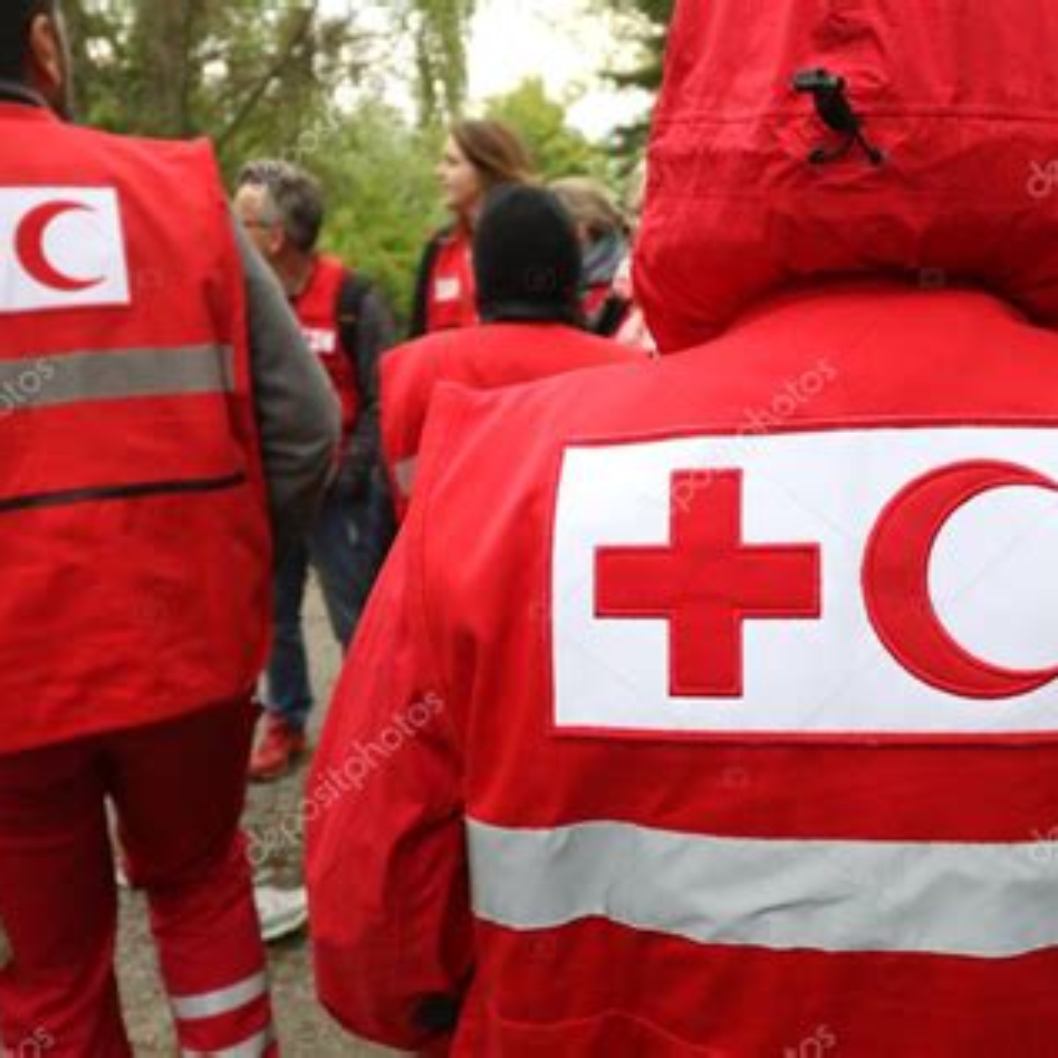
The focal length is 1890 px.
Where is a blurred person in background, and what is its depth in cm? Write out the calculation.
Pixel: (356, 483)
Opposite edges: (303, 751), (309, 175)
Size in pixels = √((309 − 303)² + (751 − 175)²) = 576 px
Physical size ≈ 137.0 cm
Depth = focal length × physical size / size in pixels = 1890 × 137.0 / 576 = 449.5 cm
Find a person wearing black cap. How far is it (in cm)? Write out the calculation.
Pixel: (507, 323)
Opposite edges: (390, 477), (574, 222)
Size in pixels = √((574 − 390)² + (477 − 222)²) = 314 px
Physical size ≈ 62.2 cm
Depth = focal length × physical size / size in pixels = 1890 × 62.2 / 314 = 374.4 cm
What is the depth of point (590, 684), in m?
1.905
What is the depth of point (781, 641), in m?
1.876
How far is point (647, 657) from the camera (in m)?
1.895
